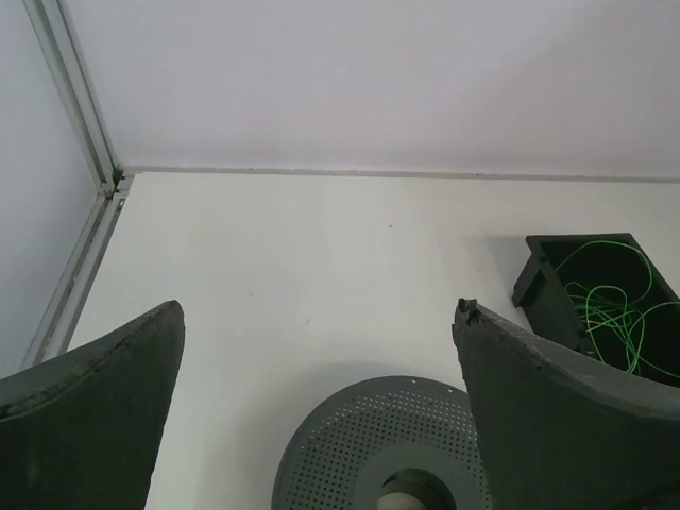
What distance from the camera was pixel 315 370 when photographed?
45.0 centimetres

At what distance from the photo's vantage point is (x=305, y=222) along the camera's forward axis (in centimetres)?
59.1

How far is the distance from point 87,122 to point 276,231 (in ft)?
0.955

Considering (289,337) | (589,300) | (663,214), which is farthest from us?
(663,214)

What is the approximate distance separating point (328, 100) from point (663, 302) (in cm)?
44.3

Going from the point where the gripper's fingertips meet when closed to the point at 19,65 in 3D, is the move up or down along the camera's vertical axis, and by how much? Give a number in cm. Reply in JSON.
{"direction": "up", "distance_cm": 21.7}

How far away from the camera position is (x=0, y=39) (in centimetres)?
43.0

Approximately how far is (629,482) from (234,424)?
1.265ft

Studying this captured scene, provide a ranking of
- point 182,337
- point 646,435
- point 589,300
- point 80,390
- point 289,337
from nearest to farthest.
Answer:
point 646,435 → point 80,390 → point 182,337 → point 289,337 → point 589,300

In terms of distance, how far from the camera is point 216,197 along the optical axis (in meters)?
0.612

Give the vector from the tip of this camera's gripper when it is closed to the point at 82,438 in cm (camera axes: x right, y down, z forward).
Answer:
(-4.2, 1.7, -6.5)

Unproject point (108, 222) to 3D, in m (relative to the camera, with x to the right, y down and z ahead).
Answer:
(-0.306, -0.043, 0.589)

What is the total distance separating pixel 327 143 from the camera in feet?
2.139

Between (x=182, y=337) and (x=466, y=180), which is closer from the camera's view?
(x=182, y=337)

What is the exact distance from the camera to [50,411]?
7.4 centimetres

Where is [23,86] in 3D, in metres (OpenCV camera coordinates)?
(-0.337, -0.179, 0.469)

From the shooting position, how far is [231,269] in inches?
20.85

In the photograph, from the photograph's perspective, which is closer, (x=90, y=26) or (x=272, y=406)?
(x=272, y=406)

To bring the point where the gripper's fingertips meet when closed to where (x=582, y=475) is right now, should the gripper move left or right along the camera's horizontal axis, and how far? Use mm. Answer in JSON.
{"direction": "right", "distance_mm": 48}

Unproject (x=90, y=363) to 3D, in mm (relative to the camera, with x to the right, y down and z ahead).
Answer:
(-51, 22, 90)

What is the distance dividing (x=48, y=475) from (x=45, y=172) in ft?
1.772

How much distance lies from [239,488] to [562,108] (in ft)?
2.022

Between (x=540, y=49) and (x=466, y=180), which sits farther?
(x=466, y=180)

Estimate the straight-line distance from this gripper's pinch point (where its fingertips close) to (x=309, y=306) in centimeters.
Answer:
35.7

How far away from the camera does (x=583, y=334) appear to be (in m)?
0.413

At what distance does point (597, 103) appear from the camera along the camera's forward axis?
639mm

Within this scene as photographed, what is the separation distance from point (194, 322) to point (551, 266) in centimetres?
38.8
